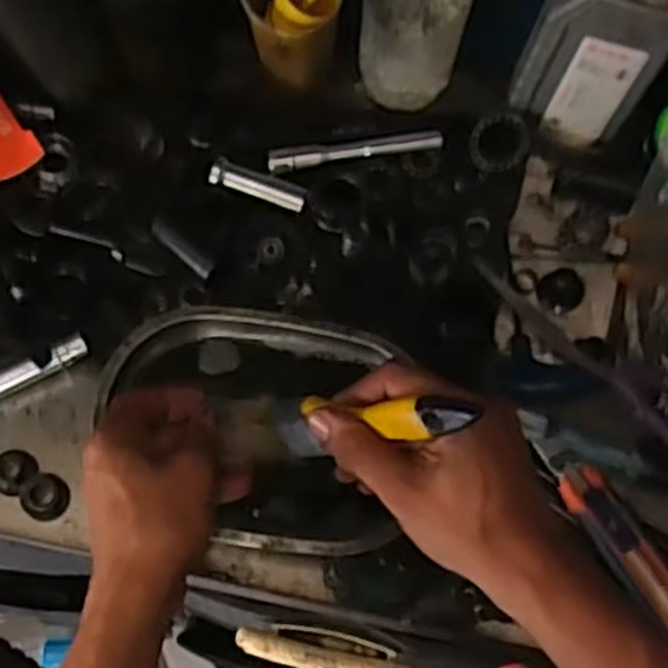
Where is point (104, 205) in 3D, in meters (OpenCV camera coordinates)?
(-0.167, -0.092, 0.664)

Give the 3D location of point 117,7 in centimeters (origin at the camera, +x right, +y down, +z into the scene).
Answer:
(-14.3, -21.1, 61.5)

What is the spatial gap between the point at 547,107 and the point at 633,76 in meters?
0.062

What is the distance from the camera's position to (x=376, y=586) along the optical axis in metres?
0.557

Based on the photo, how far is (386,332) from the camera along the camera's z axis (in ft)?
2.016

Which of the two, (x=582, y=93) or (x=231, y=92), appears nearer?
(x=582, y=93)

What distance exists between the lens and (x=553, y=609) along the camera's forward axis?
0.416 metres

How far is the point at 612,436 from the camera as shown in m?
0.645

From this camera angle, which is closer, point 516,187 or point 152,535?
point 152,535

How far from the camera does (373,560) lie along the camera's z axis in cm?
56.0

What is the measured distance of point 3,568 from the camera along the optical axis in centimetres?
79.5

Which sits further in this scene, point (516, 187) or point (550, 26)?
point (516, 187)

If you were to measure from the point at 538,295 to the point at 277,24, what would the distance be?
0.849 ft

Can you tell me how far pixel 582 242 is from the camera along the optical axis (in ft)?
2.218

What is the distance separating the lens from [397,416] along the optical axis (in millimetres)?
461

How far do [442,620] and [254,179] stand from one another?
32.9cm

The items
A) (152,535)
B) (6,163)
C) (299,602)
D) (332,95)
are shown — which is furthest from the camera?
(332,95)

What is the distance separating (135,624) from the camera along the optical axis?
1.342 ft

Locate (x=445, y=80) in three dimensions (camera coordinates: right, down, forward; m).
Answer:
(0.077, -0.177, 0.675)

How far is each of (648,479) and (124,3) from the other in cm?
46.3

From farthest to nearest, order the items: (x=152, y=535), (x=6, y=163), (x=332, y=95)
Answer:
(x=332, y=95)
(x=6, y=163)
(x=152, y=535)

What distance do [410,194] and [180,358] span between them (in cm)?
20.7

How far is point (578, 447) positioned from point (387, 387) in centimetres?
19.5
